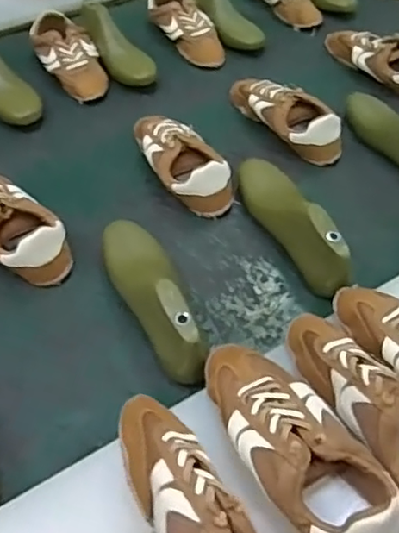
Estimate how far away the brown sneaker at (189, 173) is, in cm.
87.9
